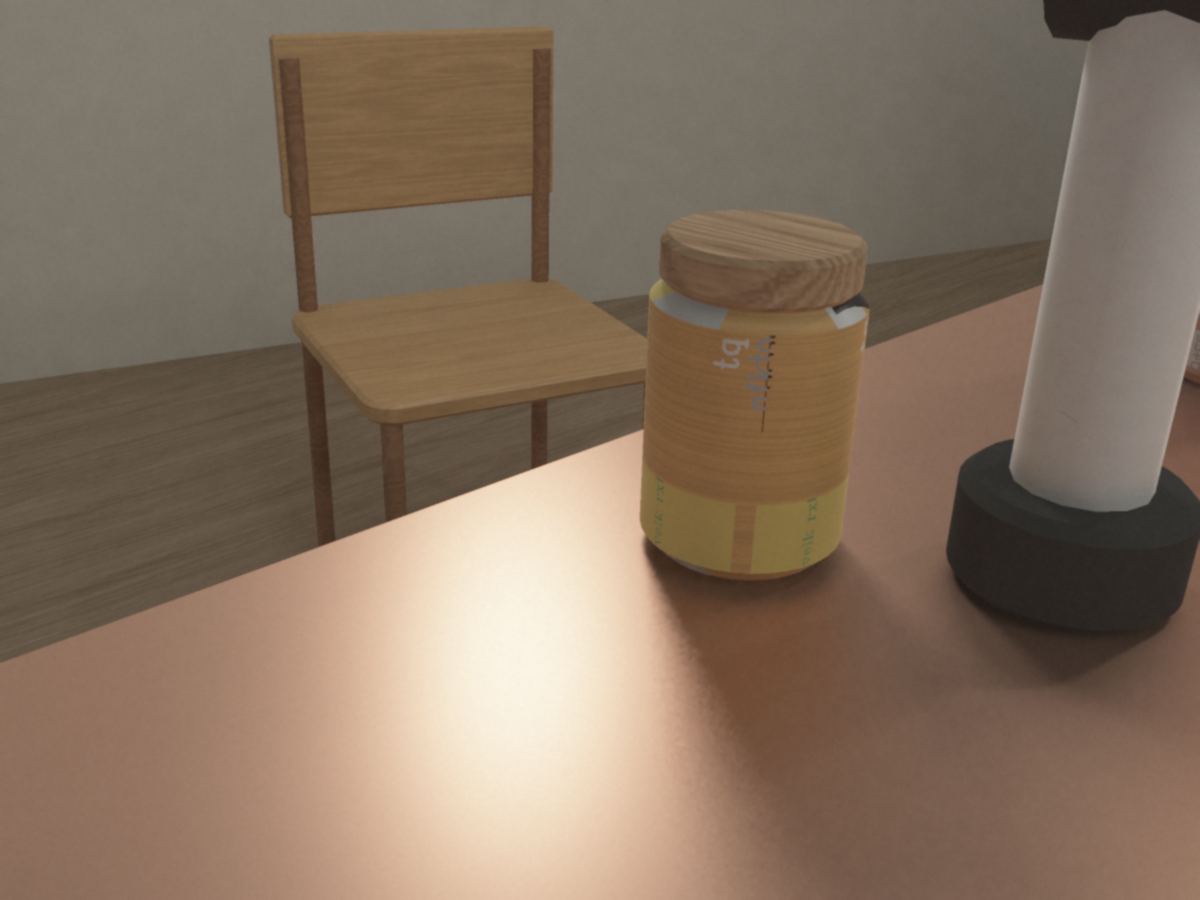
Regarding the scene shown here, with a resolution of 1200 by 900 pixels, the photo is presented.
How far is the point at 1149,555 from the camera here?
34.6cm

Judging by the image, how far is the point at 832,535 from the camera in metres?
0.385

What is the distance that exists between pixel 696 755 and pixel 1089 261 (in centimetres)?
16.9

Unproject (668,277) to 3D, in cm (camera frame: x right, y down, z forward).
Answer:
(2.0, -5.0, 35.8)

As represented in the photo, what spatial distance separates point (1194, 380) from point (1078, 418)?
239mm

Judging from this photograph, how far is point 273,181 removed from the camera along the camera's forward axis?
9.298ft

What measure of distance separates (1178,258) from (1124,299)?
17 mm

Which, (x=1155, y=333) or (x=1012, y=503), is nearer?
(x=1155, y=333)

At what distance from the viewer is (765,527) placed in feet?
1.210

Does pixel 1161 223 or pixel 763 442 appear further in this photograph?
pixel 763 442

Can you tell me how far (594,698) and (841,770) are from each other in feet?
0.219

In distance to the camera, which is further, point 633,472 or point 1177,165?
point 633,472

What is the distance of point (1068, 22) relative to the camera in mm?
318

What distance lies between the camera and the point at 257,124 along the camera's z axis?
2.768 meters

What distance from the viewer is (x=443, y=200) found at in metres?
1.862

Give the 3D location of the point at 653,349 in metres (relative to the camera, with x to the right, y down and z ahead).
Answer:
(0.016, -0.030, 0.370)

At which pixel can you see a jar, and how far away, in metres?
(752, 390), 0.350 metres

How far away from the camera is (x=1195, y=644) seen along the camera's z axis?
35.7cm
